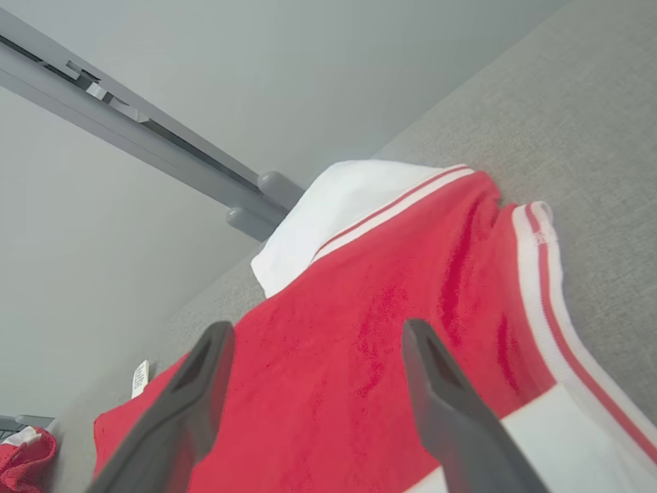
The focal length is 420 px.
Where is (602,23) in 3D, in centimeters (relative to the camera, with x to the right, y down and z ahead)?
(14.6, -11.9, 23.0)

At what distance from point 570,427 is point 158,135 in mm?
536

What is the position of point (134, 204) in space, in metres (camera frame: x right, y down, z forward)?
(-0.283, -0.061, 0.604)

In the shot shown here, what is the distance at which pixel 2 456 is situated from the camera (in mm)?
433

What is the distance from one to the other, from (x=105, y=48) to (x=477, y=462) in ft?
1.68

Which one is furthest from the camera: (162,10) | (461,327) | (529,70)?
(162,10)

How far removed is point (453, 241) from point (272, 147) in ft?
1.41

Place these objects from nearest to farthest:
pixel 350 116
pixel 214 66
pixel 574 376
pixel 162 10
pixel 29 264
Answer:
1. pixel 574 376
2. pixel 162 10
3. pixel 214 66
4. pixel 350 116
5. pixel 29 264

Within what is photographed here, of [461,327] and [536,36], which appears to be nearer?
[461,327]

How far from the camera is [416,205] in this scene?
0.23 metres

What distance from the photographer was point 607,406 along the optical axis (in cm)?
14.5

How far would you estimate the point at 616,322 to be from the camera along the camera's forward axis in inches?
6.17

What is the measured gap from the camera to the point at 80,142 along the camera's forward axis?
0.51 meters

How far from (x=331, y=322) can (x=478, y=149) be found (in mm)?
128

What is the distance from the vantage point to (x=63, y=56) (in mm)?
435

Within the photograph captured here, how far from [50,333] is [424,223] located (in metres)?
0.88

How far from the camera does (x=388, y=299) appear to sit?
21.7 centimetres

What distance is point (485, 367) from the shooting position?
171 mm

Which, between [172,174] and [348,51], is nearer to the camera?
[348,51]

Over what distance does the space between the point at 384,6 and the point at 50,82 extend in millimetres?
371

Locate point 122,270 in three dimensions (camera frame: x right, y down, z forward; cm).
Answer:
(-35.8, 4.2, 71.6)

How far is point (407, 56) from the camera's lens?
51.3 cm

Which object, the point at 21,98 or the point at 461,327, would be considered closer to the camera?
the point at 461,327
